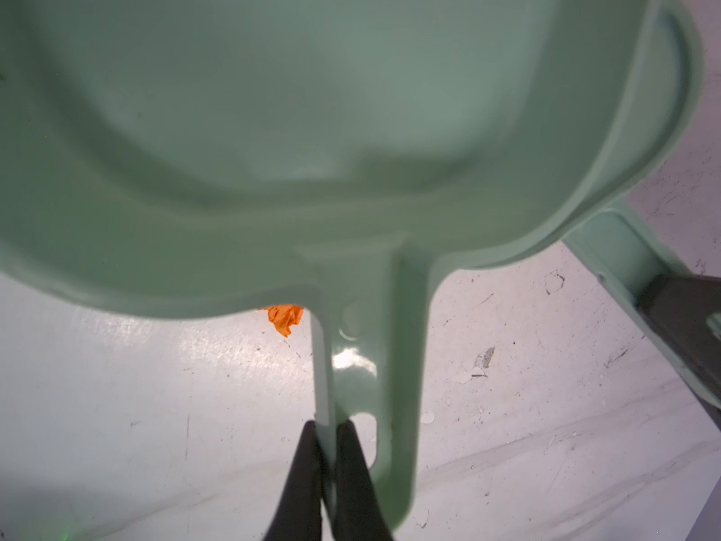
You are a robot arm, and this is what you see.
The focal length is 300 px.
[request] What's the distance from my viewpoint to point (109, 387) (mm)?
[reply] 158 millimetres
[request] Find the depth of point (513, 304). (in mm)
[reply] 269 millimetres
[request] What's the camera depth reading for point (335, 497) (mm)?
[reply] 68 millimetres
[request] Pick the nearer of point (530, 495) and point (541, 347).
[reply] point (541, 347)
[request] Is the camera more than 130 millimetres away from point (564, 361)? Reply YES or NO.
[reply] YES
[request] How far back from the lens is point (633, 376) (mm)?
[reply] 373 millimetres
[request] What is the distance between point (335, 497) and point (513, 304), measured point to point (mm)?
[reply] 241 millimetres
